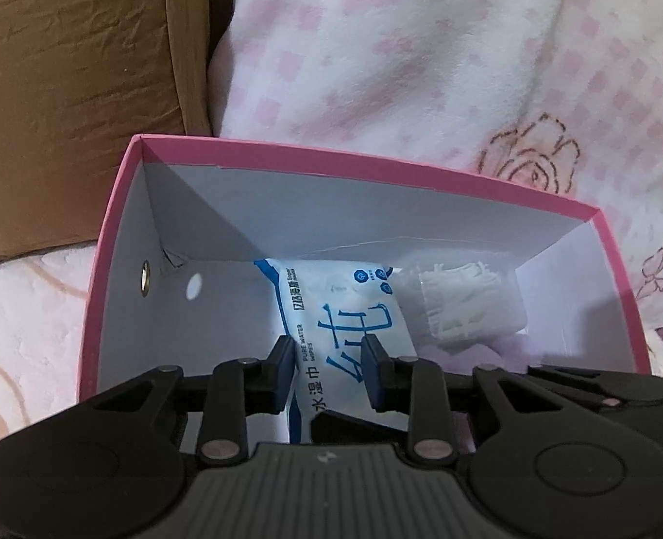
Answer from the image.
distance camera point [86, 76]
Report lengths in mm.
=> Approximately 119 mm
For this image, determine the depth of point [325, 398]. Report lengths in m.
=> Approximately 0.145 m
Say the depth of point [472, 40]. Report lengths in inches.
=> Approximately 5.7 in
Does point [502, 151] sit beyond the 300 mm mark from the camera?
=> No
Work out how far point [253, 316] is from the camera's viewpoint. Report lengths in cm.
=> Approximately 21.8 cm
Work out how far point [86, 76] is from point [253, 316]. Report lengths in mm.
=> Approximately 165 mm
